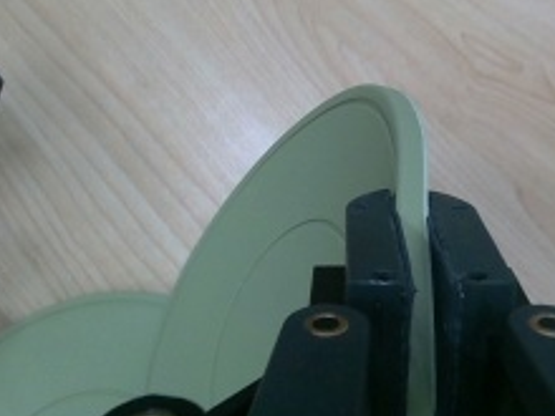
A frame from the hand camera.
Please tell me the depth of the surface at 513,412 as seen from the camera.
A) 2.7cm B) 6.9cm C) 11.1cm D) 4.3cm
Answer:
B)
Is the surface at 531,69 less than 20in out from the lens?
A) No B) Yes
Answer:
B)
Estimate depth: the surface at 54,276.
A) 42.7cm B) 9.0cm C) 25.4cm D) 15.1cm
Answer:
C)
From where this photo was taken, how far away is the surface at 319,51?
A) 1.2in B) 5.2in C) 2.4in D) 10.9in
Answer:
D)
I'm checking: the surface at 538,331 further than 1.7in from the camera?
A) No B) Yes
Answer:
B)
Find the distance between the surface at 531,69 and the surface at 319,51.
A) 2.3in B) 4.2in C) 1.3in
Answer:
B)
